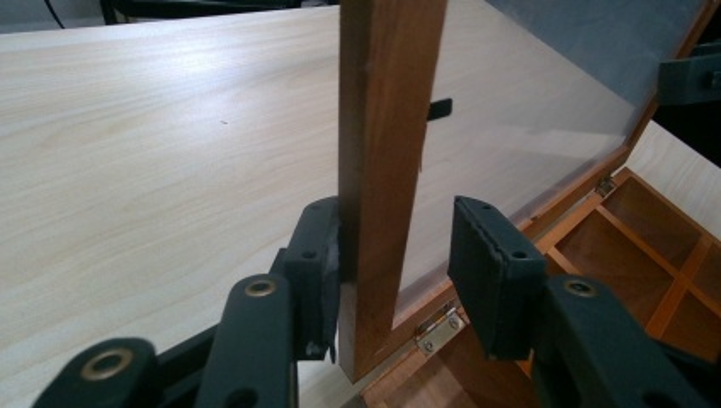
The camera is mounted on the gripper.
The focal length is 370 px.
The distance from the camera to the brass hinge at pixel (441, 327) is 153 mm.
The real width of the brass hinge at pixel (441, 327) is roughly 11 mm.
